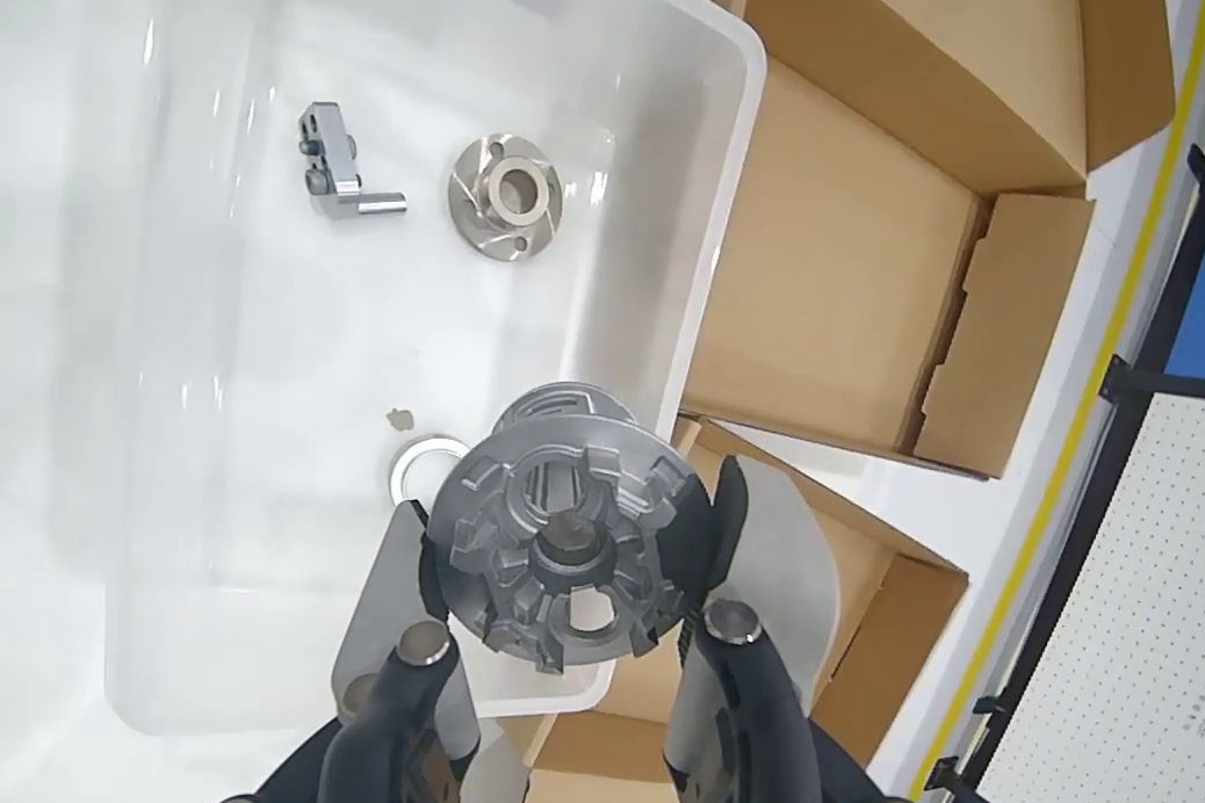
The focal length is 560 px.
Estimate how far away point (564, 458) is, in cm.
10.5
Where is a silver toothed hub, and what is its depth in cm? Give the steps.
Pixel: (557, 508)
Edges: (484, 641), (658, 438)
Size in the image = sqrt((658 - 484)^2 + (641 - 438)^2) = 267 px
Physical size: about 5.1 cm
Distance = focal length * physical size / size in the image = 560 * 5.1 / 267 = 10.7 cm
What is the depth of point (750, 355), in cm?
36.2
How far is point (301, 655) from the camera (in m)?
0.274
